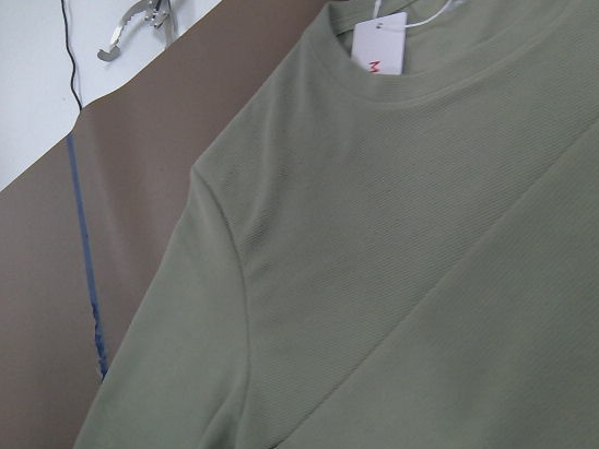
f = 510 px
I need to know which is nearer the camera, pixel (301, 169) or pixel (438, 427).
Pretty sure it's pixel (438, 427).
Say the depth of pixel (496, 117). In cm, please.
Somewhere near 30.9 cm.
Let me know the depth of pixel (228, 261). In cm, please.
That's 40.6 cm.
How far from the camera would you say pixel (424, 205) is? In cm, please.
About 32.4 cm from the camera.
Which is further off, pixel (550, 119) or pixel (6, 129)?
That would be pixel (6, 129).
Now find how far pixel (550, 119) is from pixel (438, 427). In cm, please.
That's roughly 19.1 cm.
